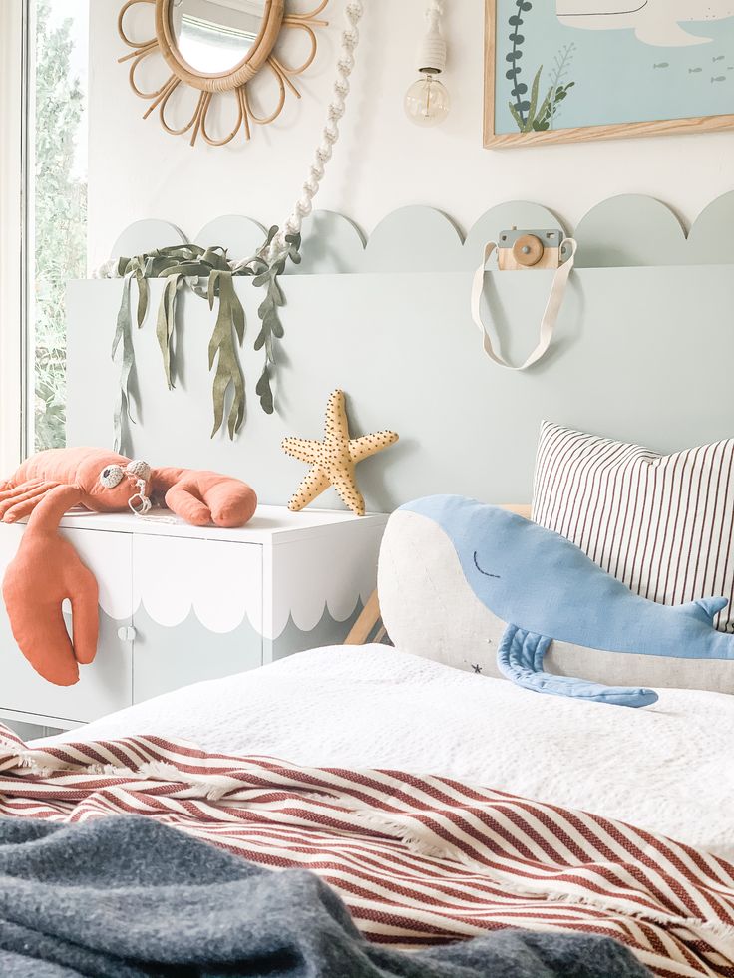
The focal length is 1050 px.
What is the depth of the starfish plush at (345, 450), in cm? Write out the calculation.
Edge pixels: (343, 391), (343, 503)
Actual size: about 22.8 cm
Apparent size = 503 - 391 = 112 px
Distance from the camera = focal length * actual size / apparent size = 1050 * 22.8 / 112 = 213.8 cm
